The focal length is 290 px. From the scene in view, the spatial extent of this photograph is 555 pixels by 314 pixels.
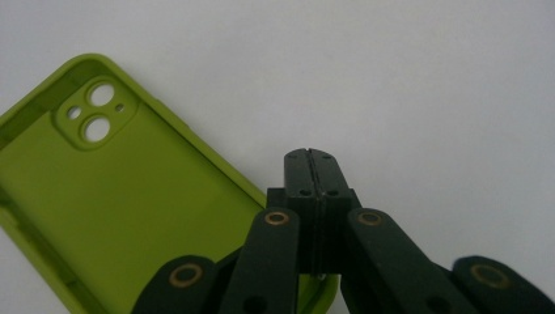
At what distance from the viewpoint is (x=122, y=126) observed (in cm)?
13.1

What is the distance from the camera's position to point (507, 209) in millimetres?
113

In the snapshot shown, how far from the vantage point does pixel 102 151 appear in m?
0.127

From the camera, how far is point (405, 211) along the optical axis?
4.52 inches

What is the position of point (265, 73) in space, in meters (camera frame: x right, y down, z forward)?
(-0.006, -0.040, 0.137)

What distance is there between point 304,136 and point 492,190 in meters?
0.080

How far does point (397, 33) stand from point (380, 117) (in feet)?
0.156

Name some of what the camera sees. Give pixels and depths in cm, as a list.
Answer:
- case (118,196): 12.1 cm

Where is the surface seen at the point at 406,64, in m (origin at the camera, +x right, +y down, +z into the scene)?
(0.061, -0.044, 0.135)

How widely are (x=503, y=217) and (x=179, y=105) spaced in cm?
14.6

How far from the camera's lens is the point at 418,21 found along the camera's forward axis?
142 mm

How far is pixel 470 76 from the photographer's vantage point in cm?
13.2

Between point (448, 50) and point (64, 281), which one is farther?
point (448, 50)

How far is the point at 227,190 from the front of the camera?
0.395 feet

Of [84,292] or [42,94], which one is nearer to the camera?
[84,292]

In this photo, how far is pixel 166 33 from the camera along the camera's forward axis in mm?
148

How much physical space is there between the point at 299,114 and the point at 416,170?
0.184 feet

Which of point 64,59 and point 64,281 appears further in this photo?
point 64,59
